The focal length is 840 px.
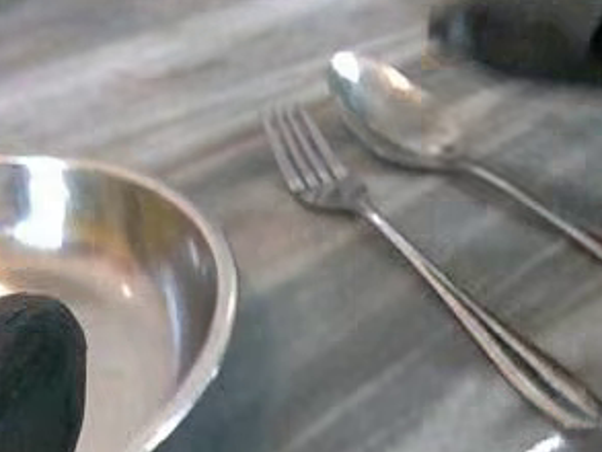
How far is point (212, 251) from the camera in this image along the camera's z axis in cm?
21.7

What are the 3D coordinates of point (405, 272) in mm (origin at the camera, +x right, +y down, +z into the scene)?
(32, 14, 256)

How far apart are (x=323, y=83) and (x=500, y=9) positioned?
0.489 feet

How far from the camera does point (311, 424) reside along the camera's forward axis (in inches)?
8.03

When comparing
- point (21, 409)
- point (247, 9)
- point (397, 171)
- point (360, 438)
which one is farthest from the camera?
point (247, 9)

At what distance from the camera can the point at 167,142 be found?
334mm

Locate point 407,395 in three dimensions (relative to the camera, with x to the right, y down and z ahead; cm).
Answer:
(2.8, 4.4, 21.1)

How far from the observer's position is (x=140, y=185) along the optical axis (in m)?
0.24

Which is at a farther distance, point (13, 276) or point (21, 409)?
point (13, 276)

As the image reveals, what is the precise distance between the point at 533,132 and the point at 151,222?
166 mm

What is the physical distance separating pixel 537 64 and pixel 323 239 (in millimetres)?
85

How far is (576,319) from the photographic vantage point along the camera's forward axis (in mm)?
234

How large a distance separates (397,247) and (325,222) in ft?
0.09

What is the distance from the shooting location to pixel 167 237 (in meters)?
0.23

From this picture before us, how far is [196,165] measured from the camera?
31.6cm

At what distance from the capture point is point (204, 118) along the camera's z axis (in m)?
0.35

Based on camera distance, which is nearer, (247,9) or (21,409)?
(21,409)

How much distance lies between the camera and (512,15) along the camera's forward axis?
231mm

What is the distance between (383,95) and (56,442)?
268 mm

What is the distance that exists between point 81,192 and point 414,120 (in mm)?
142

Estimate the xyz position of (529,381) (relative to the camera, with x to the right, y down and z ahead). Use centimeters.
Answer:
(5.9, 4.0, 21.3)

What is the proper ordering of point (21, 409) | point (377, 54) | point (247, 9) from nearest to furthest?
1. point (21, 409)
2. point (377, 54)
3. point (247, 9)
